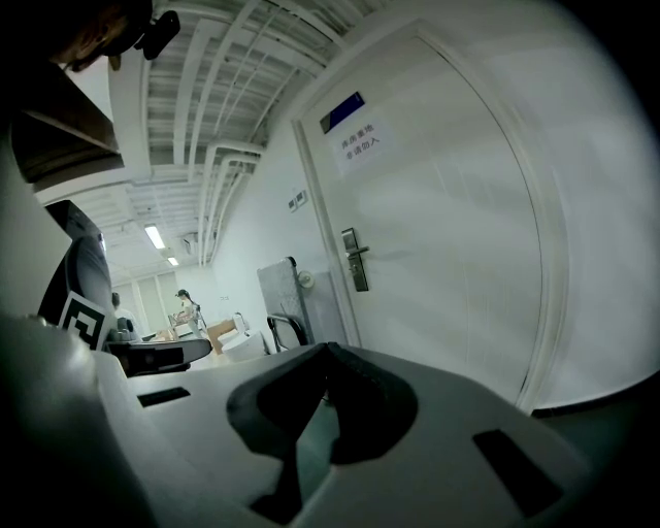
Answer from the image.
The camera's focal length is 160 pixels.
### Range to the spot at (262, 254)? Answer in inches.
Estimated at 62.6 inches.

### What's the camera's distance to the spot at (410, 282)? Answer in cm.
61.8 centimeters from the camera.

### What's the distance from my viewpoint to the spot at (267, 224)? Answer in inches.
54.7 inches or so.

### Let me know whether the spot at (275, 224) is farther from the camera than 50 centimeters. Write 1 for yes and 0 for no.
1

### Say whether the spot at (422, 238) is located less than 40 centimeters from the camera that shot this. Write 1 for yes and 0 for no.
0

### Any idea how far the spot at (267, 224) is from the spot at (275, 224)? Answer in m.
Roughly 0.162 meters in a straight line.

